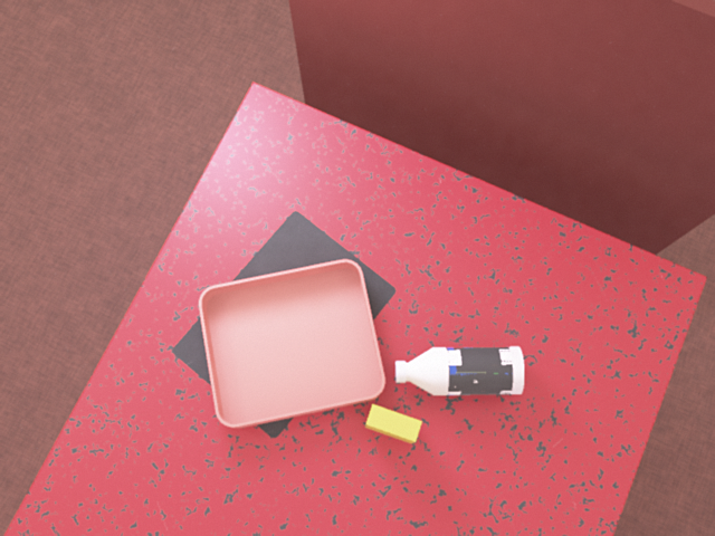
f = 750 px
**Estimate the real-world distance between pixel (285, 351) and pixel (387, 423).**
20.1 cm

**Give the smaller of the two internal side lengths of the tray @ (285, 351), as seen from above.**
19.8 cm

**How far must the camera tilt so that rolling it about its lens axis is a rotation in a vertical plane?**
76 degrees

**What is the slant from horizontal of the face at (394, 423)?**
0 degrees

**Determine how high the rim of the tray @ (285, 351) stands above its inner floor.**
3.8 cm

